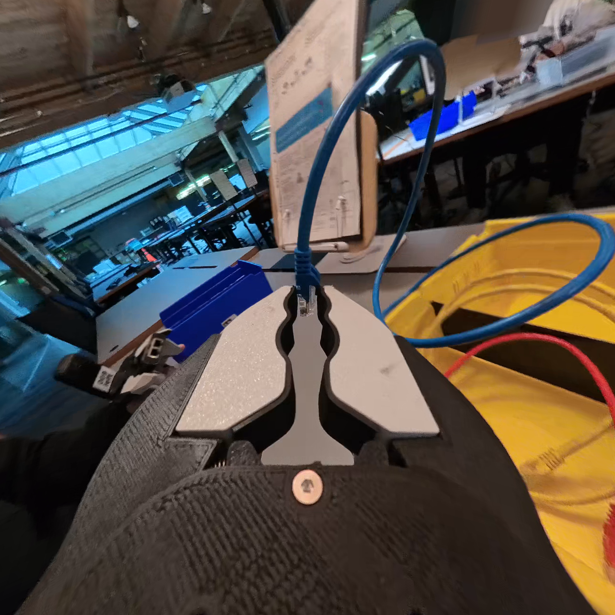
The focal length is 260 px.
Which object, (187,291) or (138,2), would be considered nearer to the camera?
(187,291)

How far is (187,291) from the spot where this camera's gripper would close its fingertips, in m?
1.13

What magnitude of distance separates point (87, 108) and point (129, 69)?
978 mm

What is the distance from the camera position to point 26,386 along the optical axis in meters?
3.97

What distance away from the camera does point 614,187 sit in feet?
4.91

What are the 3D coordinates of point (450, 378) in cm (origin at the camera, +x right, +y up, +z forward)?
(16.6, -8.3, 29.9)

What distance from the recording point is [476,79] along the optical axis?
122.1 cm

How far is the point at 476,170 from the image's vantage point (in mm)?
1695

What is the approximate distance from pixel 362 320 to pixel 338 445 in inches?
9.95

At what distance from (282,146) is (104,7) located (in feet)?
16.36

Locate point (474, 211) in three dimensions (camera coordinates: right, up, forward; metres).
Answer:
(1.323, 0.761, 2.039)

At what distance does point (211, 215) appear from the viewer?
4497 millimetres

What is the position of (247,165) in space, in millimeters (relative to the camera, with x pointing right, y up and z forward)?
(-749, 1775, 3217)

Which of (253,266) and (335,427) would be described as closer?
(335,427)

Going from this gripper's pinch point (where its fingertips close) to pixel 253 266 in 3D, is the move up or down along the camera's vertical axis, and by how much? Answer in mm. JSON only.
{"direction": "up", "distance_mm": 103}

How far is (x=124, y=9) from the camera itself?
330.1cm

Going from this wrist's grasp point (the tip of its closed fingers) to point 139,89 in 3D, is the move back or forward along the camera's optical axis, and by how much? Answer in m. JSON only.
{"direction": "forward", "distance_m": 4.361}

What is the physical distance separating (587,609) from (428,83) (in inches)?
100.53

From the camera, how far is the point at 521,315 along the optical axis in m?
0.12

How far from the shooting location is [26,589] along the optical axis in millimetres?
307

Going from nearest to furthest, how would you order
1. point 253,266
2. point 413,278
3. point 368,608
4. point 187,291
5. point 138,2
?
point 368,608 < point 413,278 < point 253,266 < point 187,291 < point 138,2

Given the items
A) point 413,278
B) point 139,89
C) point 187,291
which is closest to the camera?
point 413,278

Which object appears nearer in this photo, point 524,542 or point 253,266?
point 524,542

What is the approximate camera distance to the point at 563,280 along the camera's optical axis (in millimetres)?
299

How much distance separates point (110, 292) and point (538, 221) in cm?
329.8

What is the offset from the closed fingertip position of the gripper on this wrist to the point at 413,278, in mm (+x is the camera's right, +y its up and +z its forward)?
(201, 47, 347)

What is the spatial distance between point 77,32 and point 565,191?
541.1 centimetres
